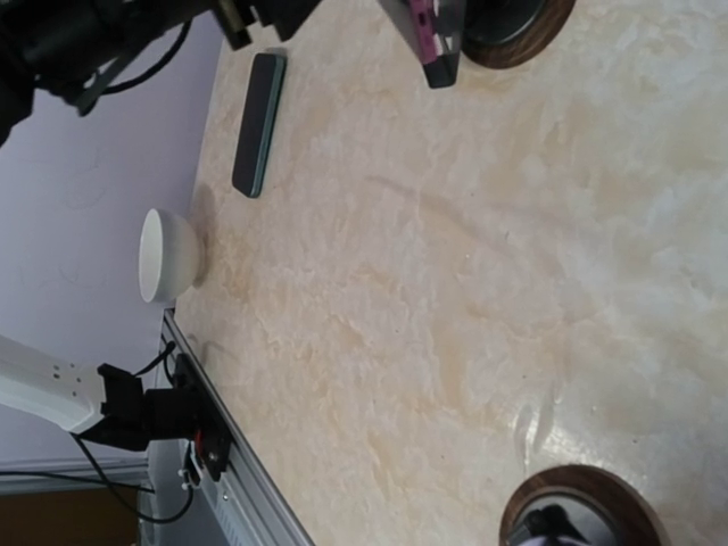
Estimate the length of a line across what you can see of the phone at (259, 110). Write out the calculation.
Physical span ≈ 14.6 cm
Edge pixels: (243, 194), (271, 53)
Span in pixels = sqrt((271 - 243)^2 + (194 - 53)^2) = 144 px
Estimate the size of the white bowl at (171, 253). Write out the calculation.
Physical span ≈ 10.8 cm
Edge pixels: (170, 212), (170, 300)
Span in pixels = 300 - 212 = 88 px
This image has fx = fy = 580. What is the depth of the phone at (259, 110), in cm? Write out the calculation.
Distance = focal length * physical span / span in pixels = 580 * 14.6 / 144 = 58.8 cm
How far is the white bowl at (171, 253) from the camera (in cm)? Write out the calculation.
Distance = focal length * physical span / span in pixels = 580 * 10.8 / 88 = 71.2 cm
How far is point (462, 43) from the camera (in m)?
0.334
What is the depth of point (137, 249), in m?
0.814
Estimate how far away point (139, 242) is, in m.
0.813
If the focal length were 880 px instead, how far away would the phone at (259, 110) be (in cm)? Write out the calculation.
Distance = focal length * physical span / span in pixels = 880 * 14.6 / 144 = 89.2 cm
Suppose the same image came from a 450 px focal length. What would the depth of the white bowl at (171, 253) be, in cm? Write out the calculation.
Distance = focal length * physical span / span in pixels = 450 * 10.8 / 88 = 55.2 cm
